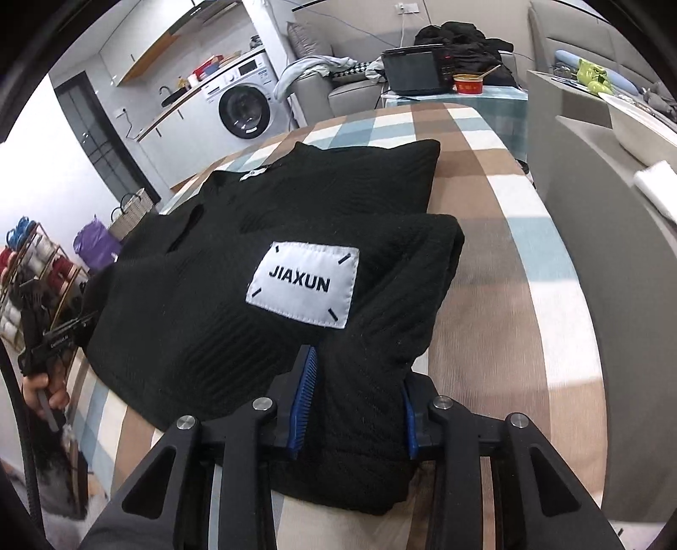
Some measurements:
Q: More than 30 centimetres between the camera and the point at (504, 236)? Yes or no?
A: No
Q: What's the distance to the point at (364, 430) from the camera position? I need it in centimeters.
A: 9.2 centimetres
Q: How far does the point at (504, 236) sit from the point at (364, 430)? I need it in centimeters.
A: 14.1 centimetres
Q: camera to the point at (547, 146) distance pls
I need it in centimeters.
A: 43.1 centimetres
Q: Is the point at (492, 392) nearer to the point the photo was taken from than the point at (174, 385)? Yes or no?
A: Yes
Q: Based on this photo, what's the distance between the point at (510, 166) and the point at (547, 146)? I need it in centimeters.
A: 48.8 centimetres
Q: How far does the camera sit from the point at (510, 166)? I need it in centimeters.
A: 18.9 centimetres
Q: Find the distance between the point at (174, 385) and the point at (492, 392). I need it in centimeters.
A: 18.9 centimetres
